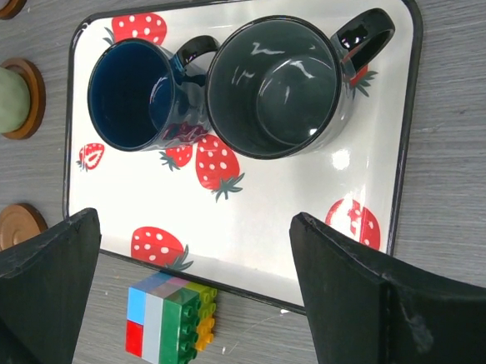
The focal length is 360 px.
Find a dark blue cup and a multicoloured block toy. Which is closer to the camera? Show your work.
Dark blue cup: at (145, 97), depth ≈ 35.6 cm
Multicoloured block toy: at (170, 302), depth ≈ 31.0 cm
Comparison: 31.0 < 35.6
Closer to the camera: multicoloured block toy
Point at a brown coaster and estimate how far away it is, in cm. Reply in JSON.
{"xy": [17, 65], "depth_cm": 47.4}
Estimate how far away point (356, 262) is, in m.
0.09
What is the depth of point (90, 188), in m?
0.43
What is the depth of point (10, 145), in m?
0.51
